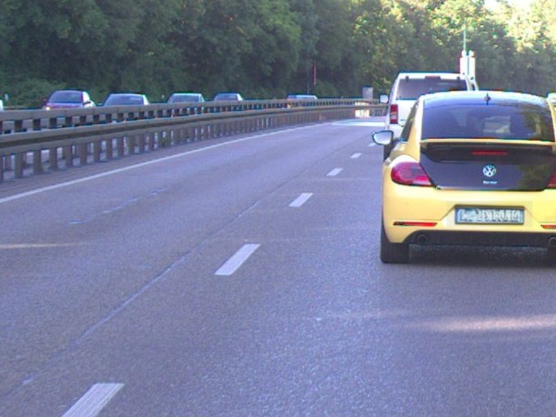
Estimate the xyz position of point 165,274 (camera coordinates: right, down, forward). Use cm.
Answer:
(-86, 50, 2117)

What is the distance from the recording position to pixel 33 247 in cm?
2359

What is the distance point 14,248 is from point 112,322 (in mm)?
6629

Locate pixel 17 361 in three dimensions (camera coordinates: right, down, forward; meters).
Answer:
(-1.39, 0.81, 14.84)

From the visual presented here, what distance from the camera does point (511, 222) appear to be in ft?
71.2

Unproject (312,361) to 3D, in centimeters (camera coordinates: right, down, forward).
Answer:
(19, 83, 1516)

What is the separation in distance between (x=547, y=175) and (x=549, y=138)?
1.22 feet

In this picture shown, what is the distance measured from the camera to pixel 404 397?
13384 millimetres

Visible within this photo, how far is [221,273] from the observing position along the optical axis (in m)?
21.4

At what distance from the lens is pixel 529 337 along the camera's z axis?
54.1 feet

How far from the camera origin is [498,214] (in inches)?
850

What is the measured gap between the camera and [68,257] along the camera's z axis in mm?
22710

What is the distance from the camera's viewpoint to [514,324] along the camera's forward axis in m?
17.4

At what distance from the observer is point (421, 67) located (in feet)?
168
